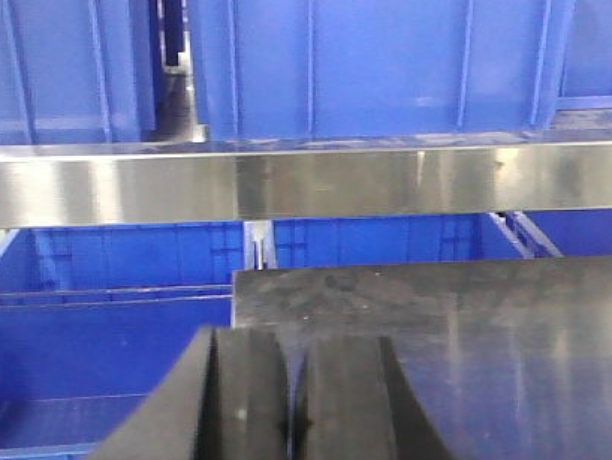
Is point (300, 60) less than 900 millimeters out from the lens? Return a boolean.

True

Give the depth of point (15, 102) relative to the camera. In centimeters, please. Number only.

59.4

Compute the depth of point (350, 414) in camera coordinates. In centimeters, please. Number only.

9.5

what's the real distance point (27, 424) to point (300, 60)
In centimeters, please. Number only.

86.4

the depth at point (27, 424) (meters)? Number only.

1.193

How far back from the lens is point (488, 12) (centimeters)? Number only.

61.5

